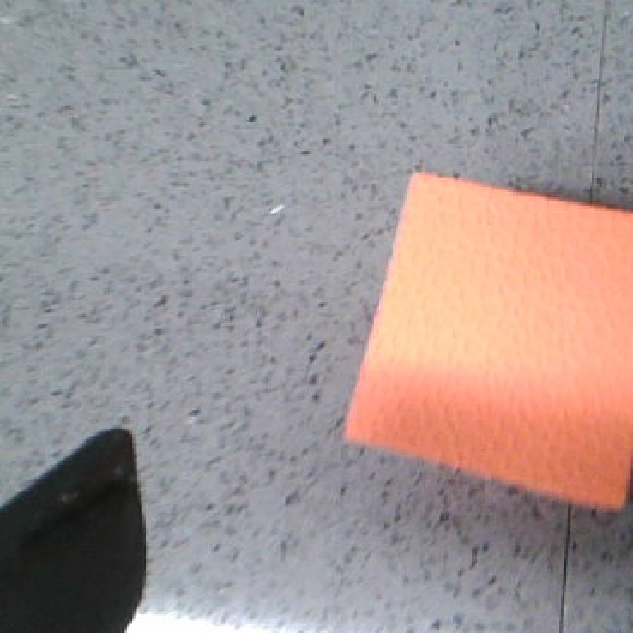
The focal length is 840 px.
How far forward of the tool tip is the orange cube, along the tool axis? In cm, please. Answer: 5.1 centimetres
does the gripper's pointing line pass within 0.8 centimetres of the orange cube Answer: no
